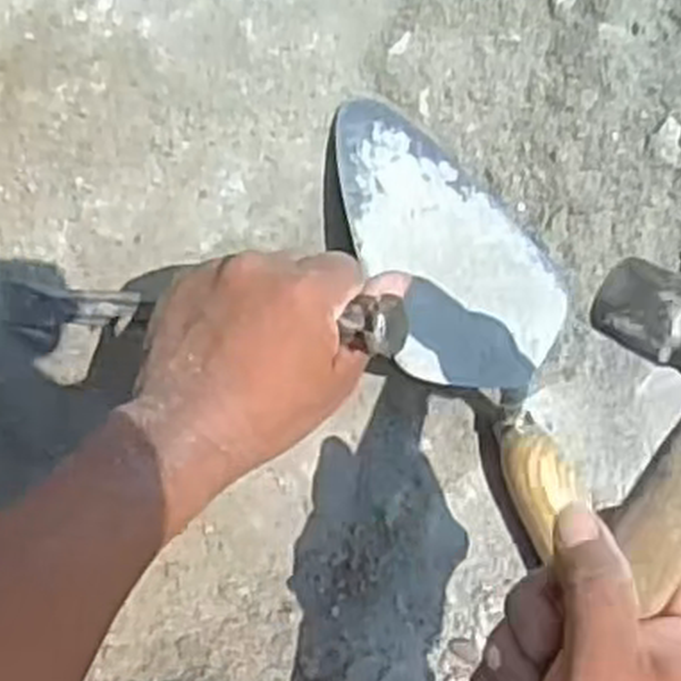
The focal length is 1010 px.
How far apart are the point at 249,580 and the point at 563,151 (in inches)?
10.99

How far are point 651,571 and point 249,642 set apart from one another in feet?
0.882

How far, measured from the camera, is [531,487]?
494 mm

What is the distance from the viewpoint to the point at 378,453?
21.15 inches

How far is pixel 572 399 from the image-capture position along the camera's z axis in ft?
1.746

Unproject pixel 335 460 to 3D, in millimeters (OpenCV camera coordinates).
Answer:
(-3, 65, 541)

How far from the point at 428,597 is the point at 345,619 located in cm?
4.5

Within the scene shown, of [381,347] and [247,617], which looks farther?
[247,617]

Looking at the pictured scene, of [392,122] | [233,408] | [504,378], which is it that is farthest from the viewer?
[392,122]

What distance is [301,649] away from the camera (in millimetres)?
529

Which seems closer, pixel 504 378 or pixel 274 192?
pixel 504 378

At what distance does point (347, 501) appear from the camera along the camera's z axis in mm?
538

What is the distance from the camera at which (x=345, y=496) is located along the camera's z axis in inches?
21.20

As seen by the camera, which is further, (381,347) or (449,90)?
(449,90)

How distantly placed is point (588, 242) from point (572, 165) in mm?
40

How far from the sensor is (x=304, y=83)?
21.18 inches

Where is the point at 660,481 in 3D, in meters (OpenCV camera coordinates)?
(0.106, 0.047, 0.334)

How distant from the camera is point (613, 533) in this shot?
0.340 meters

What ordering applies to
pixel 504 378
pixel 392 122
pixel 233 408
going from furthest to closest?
pixel 392 122 → pixel 504 378 → pixel 233 408

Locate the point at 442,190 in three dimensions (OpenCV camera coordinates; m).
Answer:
(0.052, -0.075, 0.519)

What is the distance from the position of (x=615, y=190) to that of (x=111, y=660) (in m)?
0.365

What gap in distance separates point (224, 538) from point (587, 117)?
29.1 cm

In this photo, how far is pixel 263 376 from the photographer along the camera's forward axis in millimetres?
396
